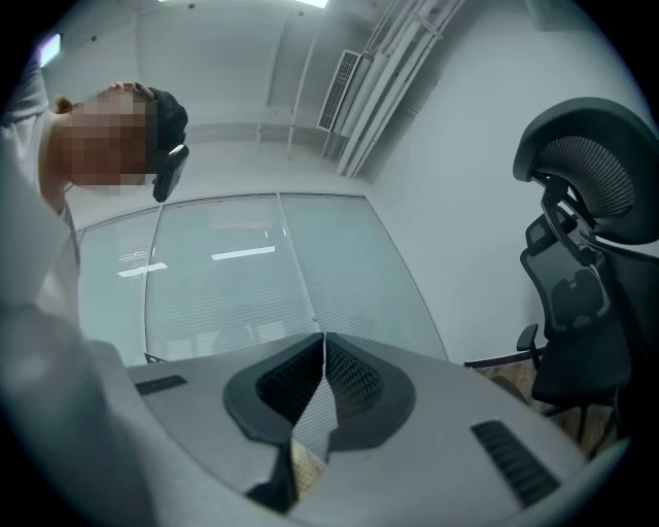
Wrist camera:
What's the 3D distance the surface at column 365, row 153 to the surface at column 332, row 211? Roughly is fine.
38 inches
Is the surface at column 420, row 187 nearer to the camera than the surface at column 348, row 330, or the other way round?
The surface at column 348, row 330
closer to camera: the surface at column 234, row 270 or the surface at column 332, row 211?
The surface at column 234, row 270
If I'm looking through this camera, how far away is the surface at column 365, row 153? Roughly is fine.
68 inches
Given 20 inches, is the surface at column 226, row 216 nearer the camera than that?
No
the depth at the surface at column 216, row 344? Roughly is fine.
28 inches
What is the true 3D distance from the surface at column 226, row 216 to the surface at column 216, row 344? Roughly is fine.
38 inches
